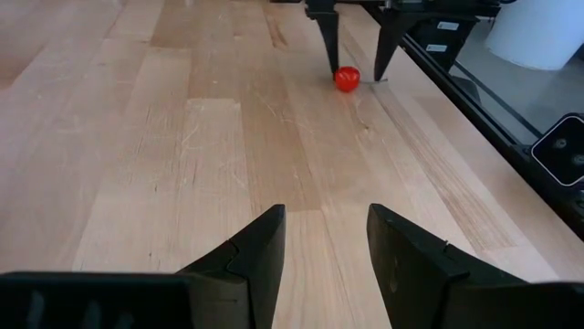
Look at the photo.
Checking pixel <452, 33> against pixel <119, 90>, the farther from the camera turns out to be pixel <452, 33>.
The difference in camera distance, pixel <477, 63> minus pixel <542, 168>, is 2.18 metres.
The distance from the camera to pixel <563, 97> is 2.19 metres.
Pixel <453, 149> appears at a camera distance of 0.27 metres.
